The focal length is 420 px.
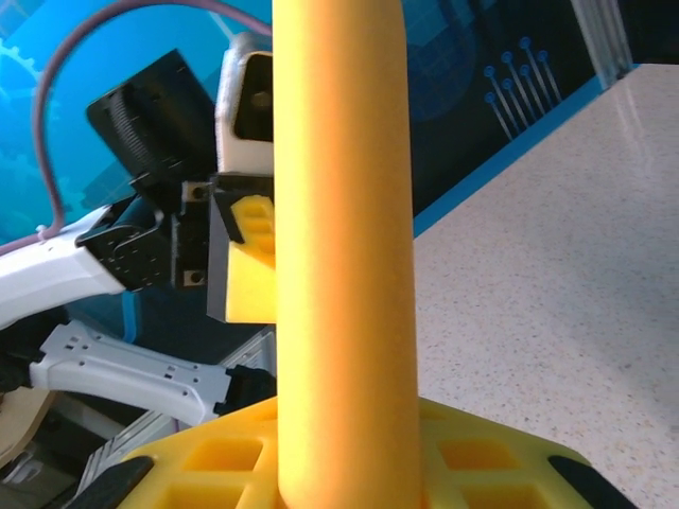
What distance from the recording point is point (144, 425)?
866 millimetres

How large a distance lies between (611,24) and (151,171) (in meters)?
0.795

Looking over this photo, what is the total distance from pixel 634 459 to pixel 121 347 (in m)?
0.498

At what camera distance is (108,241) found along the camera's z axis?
0.971 ft

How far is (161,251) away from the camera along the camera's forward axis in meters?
0.290

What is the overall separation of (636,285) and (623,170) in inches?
7.91

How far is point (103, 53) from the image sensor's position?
0.564 metres

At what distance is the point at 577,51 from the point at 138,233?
0.798 meters

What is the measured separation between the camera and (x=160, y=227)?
0.280 meters

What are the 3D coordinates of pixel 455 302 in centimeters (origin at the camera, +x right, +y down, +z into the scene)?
(15.8, 6.1, 57.2)

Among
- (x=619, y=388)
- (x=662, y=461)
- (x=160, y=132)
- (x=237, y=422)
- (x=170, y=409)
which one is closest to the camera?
(x=237, y=422)

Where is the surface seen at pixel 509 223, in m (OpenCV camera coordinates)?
(0.251, -0.053, 0.616)

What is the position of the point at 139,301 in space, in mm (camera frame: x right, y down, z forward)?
(-371, 79, 762)

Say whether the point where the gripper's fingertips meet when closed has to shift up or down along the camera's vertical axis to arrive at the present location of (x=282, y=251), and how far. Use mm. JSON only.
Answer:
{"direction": "up", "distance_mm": 36}

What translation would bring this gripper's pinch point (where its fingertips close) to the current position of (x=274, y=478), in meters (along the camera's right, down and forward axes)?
(-0.011, -0.004, -0.035)

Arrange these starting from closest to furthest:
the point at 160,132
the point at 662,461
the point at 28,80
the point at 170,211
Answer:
1. the point at 160,132
2. the point at 170,211
3. the point at 662,461
4. the point at 28,80

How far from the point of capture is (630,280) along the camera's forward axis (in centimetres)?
44.0

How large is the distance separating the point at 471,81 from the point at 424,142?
0.128 m

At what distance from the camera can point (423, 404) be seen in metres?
0.082

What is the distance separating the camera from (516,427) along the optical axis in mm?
409

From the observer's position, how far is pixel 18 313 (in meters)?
0.360

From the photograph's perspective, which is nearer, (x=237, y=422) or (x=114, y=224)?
(x=237, y=422)

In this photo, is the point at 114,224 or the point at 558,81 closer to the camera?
the point at 114,224

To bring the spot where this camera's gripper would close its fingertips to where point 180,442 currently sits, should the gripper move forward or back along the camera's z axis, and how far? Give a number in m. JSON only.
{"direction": "back", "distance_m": 0.025}

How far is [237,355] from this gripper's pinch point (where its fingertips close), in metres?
0.788

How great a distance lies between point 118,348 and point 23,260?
151mm
